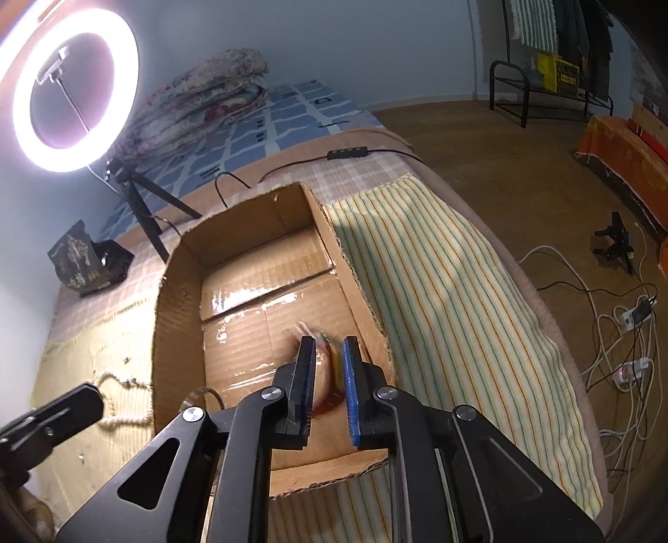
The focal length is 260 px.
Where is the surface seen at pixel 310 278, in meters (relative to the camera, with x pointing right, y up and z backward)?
(-0.018, -0.001, -0.253)

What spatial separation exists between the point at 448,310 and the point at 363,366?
0.444ft

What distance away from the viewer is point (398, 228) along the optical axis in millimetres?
263

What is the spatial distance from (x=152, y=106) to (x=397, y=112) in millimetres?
1345

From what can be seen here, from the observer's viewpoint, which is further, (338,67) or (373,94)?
(373,94)

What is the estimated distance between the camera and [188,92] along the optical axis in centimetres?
69.6

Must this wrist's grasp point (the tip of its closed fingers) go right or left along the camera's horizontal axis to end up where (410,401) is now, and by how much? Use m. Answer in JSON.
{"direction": "right", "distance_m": 0.025}

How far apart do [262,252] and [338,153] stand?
228 millimetres

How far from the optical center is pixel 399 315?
20.9 centimetres

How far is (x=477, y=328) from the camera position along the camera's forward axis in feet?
0.605

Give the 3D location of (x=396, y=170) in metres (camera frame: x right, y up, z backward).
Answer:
(0.098, 0.155, -0.339)

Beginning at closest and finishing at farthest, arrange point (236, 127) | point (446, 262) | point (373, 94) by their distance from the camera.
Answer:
point (446, 262)
point (236, 127)
point (373, 94)

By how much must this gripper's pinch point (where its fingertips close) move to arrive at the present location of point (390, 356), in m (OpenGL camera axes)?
(0.032, -0.006, -0.001)

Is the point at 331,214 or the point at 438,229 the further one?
the point at 331,214

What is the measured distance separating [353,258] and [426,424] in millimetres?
204

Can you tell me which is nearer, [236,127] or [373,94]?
[236,127]

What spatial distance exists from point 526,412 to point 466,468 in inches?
6.27

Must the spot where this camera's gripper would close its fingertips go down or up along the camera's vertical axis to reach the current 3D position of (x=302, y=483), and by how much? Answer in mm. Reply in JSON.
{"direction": "down", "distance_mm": 73}

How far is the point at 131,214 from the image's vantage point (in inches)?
24.14

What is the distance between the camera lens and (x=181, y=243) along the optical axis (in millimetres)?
262

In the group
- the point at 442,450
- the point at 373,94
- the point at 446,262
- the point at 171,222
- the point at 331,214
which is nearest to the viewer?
the point at 442,450

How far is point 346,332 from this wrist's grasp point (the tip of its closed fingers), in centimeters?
8.4

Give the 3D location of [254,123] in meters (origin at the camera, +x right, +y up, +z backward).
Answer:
(-0.263, 0.542, -0.763)

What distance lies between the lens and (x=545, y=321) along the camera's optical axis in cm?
17.5

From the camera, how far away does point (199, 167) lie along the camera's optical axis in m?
0.631

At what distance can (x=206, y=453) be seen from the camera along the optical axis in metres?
0.057

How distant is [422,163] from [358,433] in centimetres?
40.8
